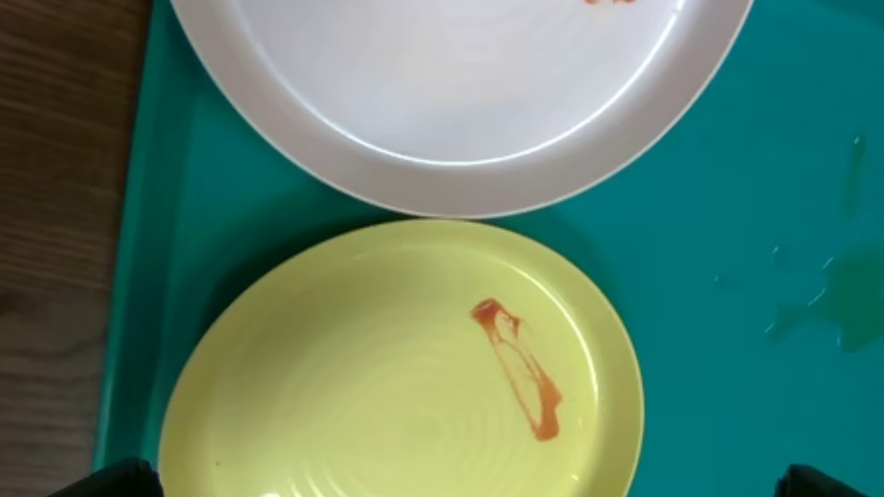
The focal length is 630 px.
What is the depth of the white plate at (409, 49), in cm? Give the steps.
Physical size ≈ 16.8 cm
Opposite edges: (205, 66), (717, 66)
Size in pixels = 717 - 205 = 512 px
Distance from the camera = focal length · physical size / size in pixels = 630 · 16.8 / 512 = 20.7 cm
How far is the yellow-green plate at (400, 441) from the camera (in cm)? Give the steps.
Physical size ≈ 18.4 cm
Opposite edges: (166, 419), (641, 419)
Size in pixels = 641 - 166 = 475 px
Distance from the camera = focal length · physical size / size in pixels = 630 · 18.4 / 475 = 24.4 cm
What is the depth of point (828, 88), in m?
0.26
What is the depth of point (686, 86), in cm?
22.2
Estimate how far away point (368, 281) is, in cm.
23.4
